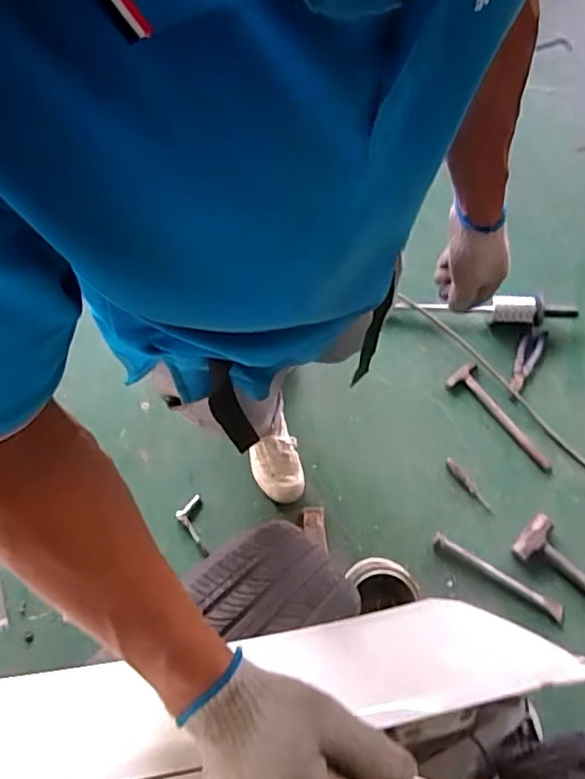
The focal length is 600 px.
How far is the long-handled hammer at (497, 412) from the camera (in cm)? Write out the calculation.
Edge pixels: (447, 378), (552, 469)
Real size across the view ~ 33.7 cm
Size in pixels = sqrt((552 - 447)**2 + (469 - 378)**2) = 139 px
Depth = focal length * real size / size in pixels = 600 * 33.7 / 139 = 145.5 cm
